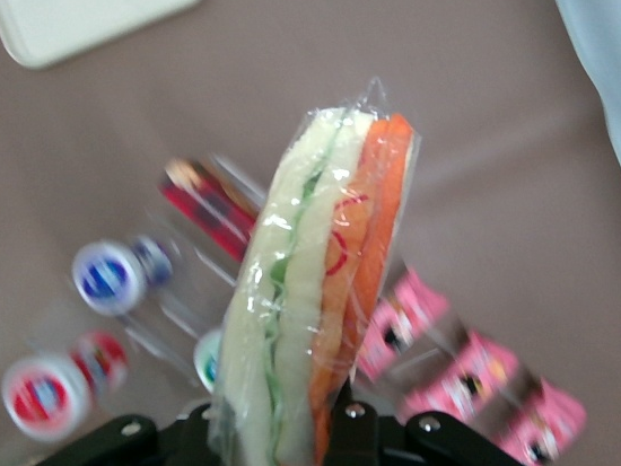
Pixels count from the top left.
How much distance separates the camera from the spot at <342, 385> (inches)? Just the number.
4.6

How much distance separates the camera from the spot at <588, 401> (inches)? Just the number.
20.9

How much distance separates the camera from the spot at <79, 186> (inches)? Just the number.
22.0

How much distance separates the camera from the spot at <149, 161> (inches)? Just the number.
21.6

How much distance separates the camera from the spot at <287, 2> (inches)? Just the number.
20.5

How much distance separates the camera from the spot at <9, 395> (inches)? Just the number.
13.4

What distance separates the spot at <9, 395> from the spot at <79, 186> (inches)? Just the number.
11.5

